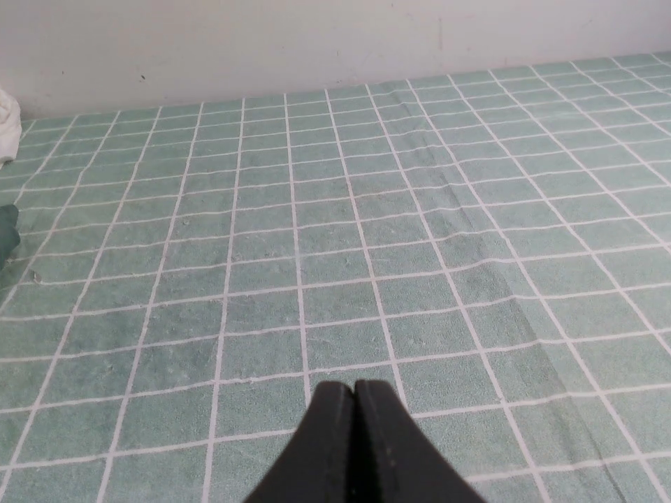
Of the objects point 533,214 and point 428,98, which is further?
point 428,98

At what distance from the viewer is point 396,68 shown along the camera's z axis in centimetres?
75.0

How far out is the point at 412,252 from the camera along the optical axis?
0.441 metres

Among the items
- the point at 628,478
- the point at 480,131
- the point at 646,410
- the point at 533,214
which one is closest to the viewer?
the point at 628,478

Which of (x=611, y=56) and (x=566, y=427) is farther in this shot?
(x=611, y=56)

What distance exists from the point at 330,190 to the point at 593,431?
11.70 inches

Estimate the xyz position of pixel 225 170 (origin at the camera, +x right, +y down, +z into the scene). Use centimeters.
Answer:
(-10.1, -7.4, 58.0)

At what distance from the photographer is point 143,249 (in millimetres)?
471

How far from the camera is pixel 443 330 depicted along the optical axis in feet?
1.209

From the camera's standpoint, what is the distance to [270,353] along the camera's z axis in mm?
362

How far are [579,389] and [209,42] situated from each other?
56.5cm

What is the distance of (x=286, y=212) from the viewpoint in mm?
505

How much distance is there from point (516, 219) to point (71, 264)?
32.6cm

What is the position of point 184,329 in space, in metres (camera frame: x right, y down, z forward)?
(-0.092, 0.048, 0.387)

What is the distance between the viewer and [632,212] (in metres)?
0.462

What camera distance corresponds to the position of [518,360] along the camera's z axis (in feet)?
1.121

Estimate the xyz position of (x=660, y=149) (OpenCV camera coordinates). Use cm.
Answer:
(27.8, -8.8, 54.8)

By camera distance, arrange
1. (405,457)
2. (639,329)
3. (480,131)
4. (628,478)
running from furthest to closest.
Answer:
(480,131), (639,329), (628,478), (405,457)

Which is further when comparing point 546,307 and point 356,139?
point 356,139

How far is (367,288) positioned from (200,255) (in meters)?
0.129

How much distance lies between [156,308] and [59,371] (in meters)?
0.070

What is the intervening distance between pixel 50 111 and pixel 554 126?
22.03 inches

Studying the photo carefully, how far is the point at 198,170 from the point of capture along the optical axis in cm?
58.4
